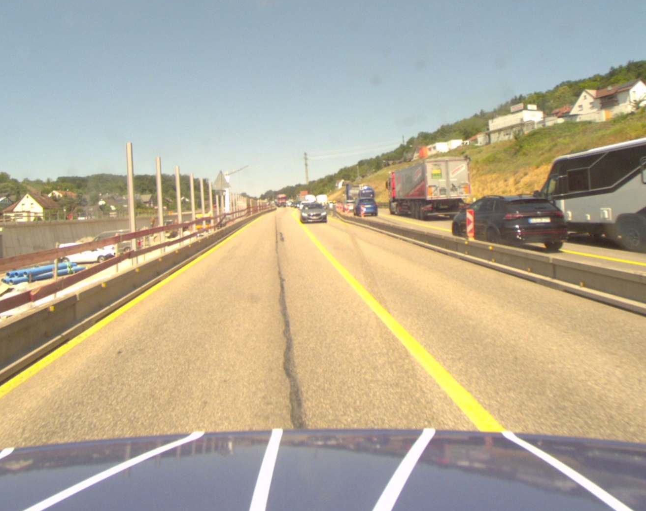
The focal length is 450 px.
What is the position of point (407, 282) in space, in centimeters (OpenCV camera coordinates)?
(159, 49, 921)

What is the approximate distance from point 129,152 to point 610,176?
1739 centimetres

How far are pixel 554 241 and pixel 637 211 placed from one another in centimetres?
249

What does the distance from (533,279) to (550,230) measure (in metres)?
3.00

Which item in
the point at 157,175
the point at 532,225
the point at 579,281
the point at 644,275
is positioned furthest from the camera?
the point at 157,175

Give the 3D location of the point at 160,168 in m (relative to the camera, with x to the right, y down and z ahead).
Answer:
(-9.10, -4.79, 23.64)

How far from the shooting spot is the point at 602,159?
1219cm

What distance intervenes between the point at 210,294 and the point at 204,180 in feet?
106

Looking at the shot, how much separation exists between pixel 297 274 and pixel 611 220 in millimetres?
8300

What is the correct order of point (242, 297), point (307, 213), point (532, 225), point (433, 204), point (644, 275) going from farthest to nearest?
point (307, 213), point (433, 204), point (532, 225), point (644, 275), point (242, 297)

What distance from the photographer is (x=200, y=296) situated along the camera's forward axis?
822 cm

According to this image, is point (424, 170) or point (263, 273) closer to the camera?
point (263, 273)

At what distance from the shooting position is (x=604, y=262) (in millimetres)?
10959

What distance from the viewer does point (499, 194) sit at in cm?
3929

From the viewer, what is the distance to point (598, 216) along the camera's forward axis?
12747 mm

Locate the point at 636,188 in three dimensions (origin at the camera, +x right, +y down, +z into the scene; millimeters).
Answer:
(7332, -1657, 11361)

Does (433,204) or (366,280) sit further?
(433,204)

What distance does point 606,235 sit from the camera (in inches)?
494

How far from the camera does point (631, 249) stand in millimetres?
13199

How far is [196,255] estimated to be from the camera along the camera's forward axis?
13314mm

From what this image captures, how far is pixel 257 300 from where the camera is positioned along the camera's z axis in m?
7.72

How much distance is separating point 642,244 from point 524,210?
9.22 feet
